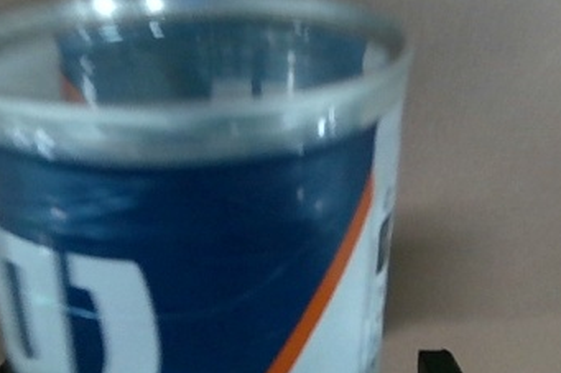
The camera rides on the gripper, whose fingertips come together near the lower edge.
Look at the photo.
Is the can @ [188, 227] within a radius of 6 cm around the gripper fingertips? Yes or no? no
